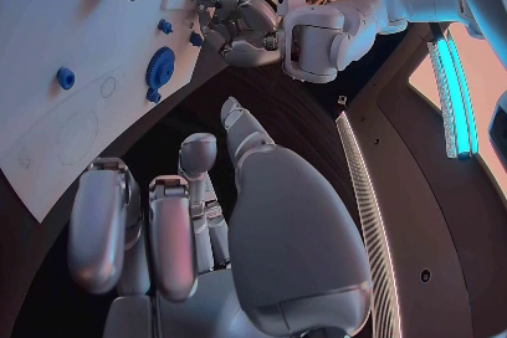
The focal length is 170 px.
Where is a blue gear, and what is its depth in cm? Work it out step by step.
Position in the image: (159, 70)
Edge pixels: (147, 96), (171, 48)
Size in pixels = √((171 - 147)² + (96 - 48)²) = 54 px
Real size ≈ 7.6 cm
Depth = focal length × real size / size in pixels = 170 × 7.6 / 54 = 23.9 cm
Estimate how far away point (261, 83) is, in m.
1.645
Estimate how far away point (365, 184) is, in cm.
155.9
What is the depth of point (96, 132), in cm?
17.2
